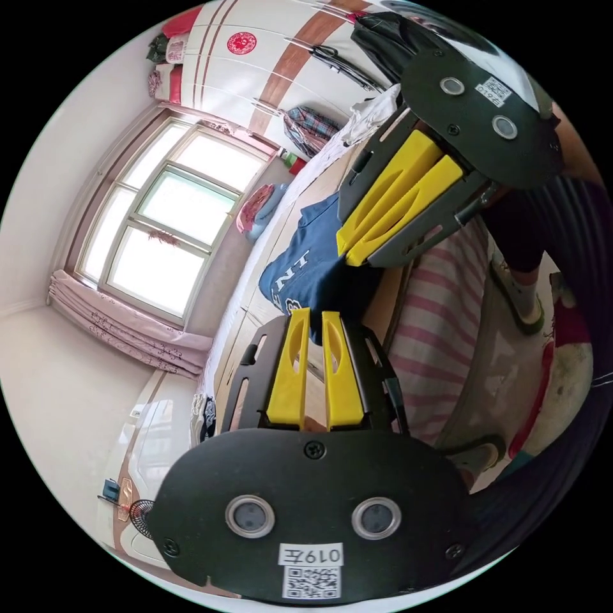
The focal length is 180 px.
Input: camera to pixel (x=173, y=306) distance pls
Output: About 2.33 metres from the camera.
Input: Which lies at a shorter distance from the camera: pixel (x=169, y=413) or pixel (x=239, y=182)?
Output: Pixel (x=169, y=413) is the nearer one.
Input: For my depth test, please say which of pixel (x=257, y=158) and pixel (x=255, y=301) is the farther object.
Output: That would be pixel (x=257, y=158).
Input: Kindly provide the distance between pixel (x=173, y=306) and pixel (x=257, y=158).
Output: Best guess: 3.00 metres.
